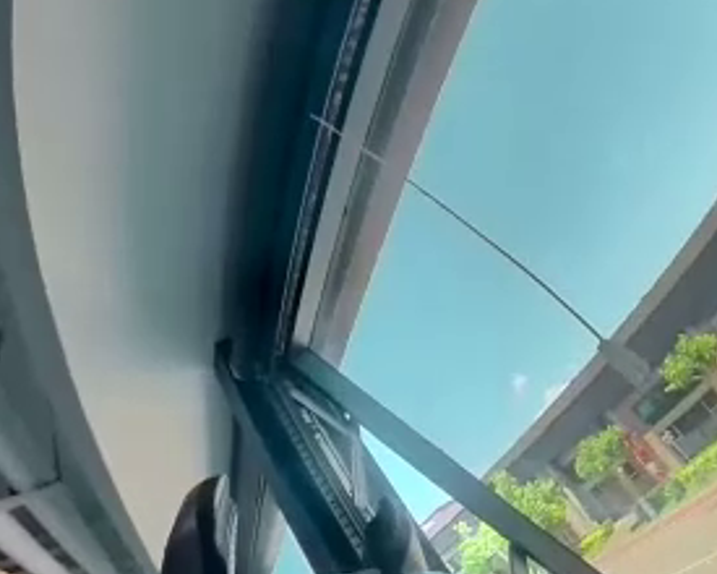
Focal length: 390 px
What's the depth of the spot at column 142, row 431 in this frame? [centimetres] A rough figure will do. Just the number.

69

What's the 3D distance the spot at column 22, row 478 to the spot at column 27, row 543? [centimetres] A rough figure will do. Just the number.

45

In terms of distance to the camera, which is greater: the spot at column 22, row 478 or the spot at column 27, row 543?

spot at column 27, row 543

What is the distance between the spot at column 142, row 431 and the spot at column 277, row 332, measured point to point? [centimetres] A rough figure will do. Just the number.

40

